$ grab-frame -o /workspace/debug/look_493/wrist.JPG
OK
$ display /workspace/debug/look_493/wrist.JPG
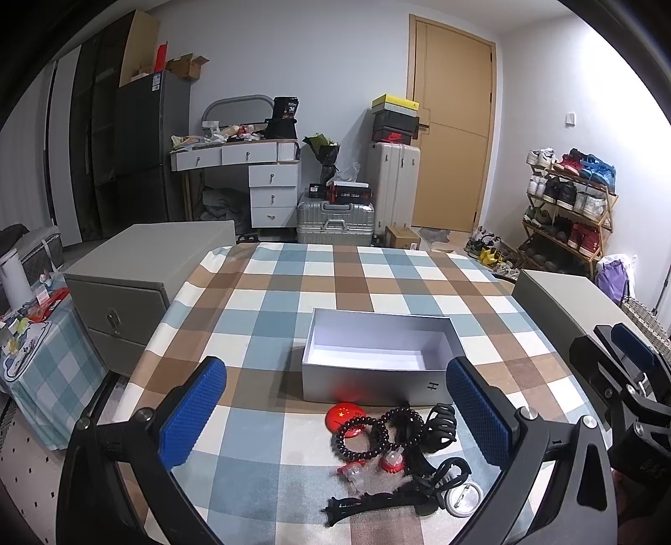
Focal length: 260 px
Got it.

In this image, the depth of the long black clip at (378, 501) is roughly seventeen centimetres.
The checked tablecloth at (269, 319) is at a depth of forty centimetres.
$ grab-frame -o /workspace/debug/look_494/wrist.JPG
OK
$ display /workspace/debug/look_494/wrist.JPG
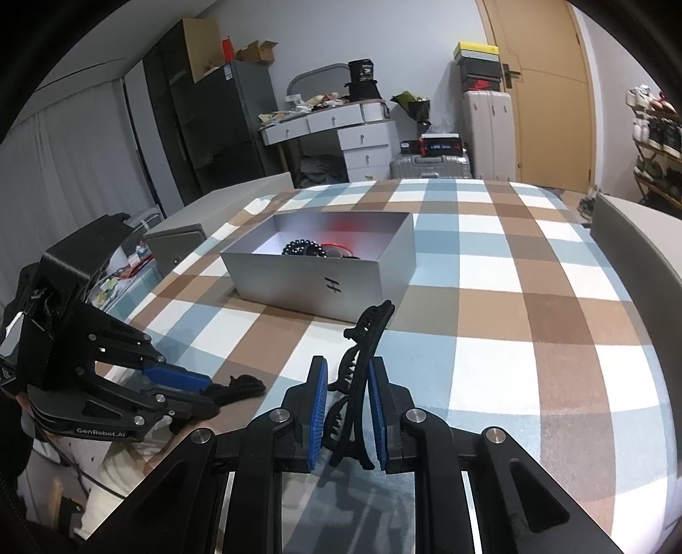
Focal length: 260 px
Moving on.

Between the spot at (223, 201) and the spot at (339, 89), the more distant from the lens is the spot at (339, 89).
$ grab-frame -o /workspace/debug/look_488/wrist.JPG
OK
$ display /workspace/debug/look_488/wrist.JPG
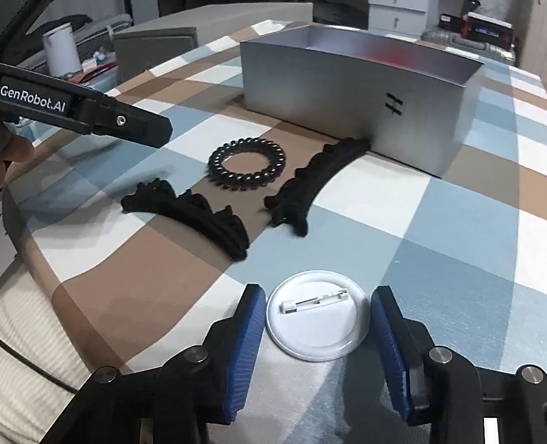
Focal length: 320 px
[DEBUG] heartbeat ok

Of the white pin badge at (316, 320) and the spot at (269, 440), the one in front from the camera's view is the spot at (269, 440).
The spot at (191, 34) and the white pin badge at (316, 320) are fifty-four centimetres apart.
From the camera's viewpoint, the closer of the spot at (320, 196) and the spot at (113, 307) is the spot at (113, 307).
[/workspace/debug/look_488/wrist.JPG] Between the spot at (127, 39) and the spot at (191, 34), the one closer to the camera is the spot at (191, 34).
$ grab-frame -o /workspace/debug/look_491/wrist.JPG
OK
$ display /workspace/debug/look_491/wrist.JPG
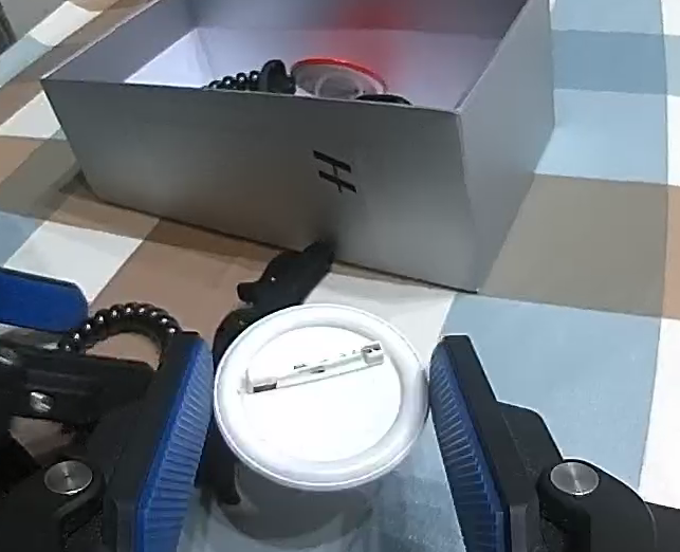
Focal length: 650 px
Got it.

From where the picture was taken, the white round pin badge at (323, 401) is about twelve centimetres away.
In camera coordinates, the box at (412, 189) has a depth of eighteen centimetres.
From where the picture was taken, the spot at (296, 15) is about twenty-seven centimetres away.
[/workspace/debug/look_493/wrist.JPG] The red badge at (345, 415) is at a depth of twenty-five centimetres.
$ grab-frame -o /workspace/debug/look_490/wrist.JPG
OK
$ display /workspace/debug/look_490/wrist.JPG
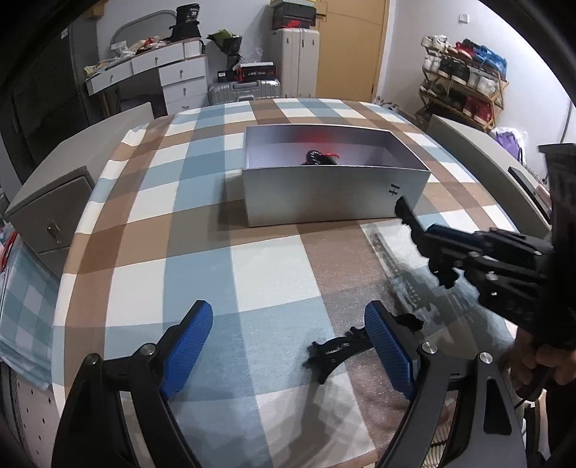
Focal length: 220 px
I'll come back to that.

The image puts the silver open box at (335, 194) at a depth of nineteen centimetres.
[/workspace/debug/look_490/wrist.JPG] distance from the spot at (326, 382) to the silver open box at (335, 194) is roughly fifteen centimetres
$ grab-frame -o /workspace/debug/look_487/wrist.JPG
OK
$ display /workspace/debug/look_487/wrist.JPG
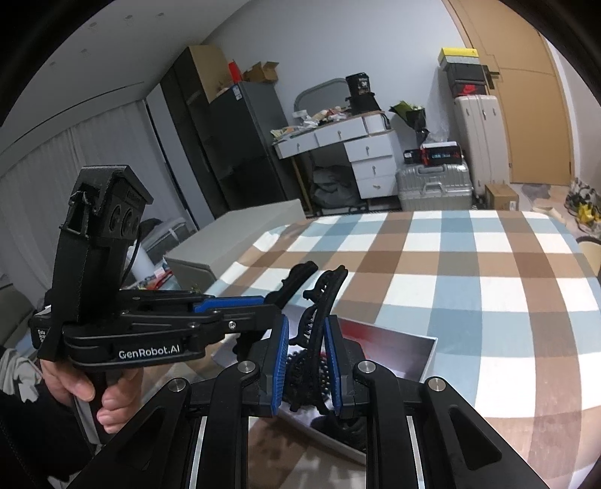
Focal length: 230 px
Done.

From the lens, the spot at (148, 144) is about two hundred forty-nine centimetres away.
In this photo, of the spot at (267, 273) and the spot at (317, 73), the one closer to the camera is the spot at (267, 273).
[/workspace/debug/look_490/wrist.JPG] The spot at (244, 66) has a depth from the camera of one hundred two centimetres.
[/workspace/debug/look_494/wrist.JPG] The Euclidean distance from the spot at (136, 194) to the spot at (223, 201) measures three hundred one centimetres.
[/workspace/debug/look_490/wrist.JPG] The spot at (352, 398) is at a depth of twelve centimetres.
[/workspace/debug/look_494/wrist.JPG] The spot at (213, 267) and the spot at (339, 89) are two hundred two centimetres apart.
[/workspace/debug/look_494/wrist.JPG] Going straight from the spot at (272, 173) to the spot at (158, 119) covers one hundred sixty-four centimetres.
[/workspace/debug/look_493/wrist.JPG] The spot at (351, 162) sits two hundred centimetres from the camera.
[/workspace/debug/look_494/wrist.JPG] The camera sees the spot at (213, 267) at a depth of thirty-nine centimetres.
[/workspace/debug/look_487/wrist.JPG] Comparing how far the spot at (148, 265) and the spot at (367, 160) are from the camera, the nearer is the spot at (148, 265).
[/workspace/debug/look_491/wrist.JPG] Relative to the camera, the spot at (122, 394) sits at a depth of sixteen centimetres.
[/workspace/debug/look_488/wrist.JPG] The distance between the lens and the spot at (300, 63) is twenty centimetres.
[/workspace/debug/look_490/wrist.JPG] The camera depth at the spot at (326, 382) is thirteen centimetres.
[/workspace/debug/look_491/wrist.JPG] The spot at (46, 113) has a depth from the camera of thirty-seven centimetres.
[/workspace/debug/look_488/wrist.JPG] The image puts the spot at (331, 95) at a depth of twenty centimetres.
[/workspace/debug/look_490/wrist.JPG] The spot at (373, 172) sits seventeen centimetres from the camera.
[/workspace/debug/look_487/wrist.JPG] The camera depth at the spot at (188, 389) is six centimetres.
